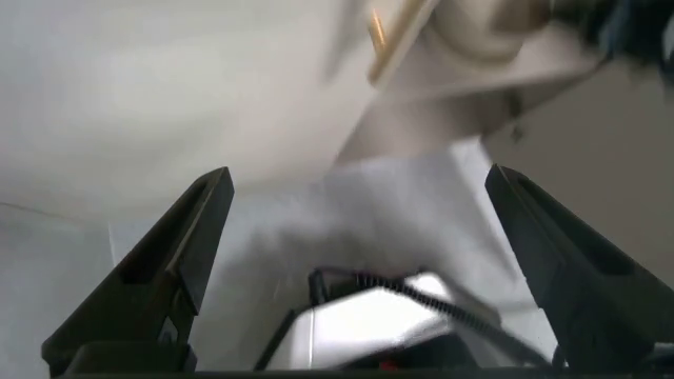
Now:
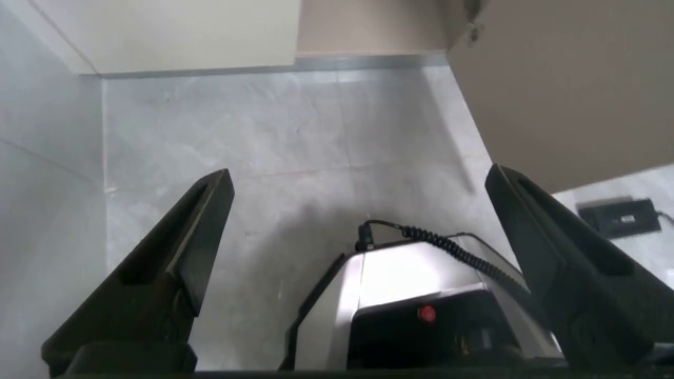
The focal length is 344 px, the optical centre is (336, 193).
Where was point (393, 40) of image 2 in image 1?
[428, 138]
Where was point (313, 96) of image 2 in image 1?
[339, 196]
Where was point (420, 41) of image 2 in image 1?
[454, 133]
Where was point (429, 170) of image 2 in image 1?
[469, 259]
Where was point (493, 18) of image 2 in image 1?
[546, 126]
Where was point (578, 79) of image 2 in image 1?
[668, 219]
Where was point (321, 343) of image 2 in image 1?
out of view
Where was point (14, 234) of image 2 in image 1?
out of view
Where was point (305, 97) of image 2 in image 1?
[331, 199]
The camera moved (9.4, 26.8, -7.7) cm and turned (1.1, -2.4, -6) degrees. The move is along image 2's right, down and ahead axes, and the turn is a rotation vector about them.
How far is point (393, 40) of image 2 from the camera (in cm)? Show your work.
Same point in image 1: (428, 138)
Lens distortion: small
Corrected for the turn = (428, 138) rotated by (-1.1, 2.4, 6) degrees = (448, 155)
Disparity in y = 155 - 40 = 115 px
Pixels from centre = 155 - 193 = -38 px
Depth = (focal length * move down - pixels from centre * move ahead) / disparity = (344 * 26.8 - (-38) * (-7.7)) / 115 = (9219.2 - 292.6) / 115 = 8926.6 / 115 = 77.6 cm
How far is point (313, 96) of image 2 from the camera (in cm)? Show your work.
Same point in image 1: (339, 196)
Lens distortion: small
Corrected for the turn = (339, 196) rotated by (-1.1, 2.4, 6) degrees = (353, 204)
Disparity in y = 204 - 96 = 108 px
Pixels from centre = 204 - 193 = 11 px
Depth = (focal length * move down - pixels from centre * move ahead) / disparity = (344 * 26.8 - 11 * (-7.7)) / 108 = (9219.2 - (-84.7)) / 108 = 9303.9 / 108 = 86.1 cm
